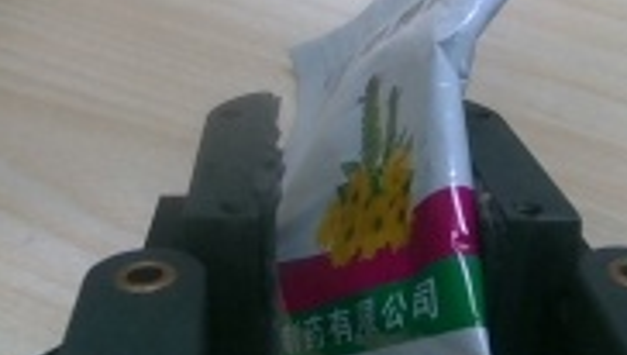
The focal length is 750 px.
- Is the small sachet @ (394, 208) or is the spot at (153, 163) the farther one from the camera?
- the spot at (153, 163)
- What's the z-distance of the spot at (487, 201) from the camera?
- 3in
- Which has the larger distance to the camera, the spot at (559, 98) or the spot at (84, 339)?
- the spot at (559, 98)
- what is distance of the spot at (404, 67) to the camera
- 3in
